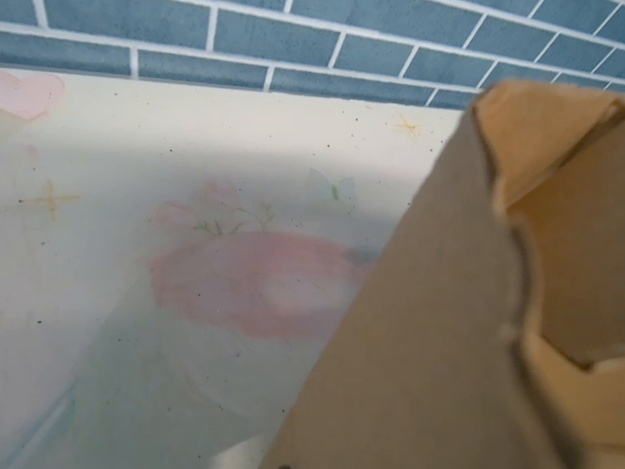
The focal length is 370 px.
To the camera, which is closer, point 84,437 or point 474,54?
point 84,437

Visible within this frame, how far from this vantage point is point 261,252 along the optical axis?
9.86 inches

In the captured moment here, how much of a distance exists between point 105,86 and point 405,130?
28.1 cm

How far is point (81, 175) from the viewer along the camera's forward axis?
23.7 cm

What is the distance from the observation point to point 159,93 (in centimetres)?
30.6

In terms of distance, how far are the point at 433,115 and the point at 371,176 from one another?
0.157 metres

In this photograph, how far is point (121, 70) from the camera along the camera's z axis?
0.335 metres

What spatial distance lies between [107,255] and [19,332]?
56mm

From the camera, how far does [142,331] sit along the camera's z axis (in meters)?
0.193

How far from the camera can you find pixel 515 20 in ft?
1.454

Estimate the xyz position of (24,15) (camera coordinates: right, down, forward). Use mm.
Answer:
(-215, -151, 281)

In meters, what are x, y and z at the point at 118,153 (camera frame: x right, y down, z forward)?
(-0.135, -0.051, 0.257)

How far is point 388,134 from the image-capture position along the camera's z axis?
387 mm

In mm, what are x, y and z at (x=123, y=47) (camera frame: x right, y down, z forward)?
(-162, -146, 322)

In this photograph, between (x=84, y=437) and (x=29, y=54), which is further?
(x=29, y=54)

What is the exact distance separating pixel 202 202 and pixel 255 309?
0.083 meters

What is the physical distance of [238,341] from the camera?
0.683 feet

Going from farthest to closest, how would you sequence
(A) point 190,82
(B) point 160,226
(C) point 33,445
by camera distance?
(A) point 190,82
(B) point 160,226
(C) point 33,445

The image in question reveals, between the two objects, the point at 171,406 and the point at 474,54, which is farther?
the point at 474,54

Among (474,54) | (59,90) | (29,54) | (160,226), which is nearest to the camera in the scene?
(160,226)

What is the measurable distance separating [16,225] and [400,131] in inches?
13.20

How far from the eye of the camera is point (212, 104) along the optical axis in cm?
32.1

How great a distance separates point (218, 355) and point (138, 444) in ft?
0.178
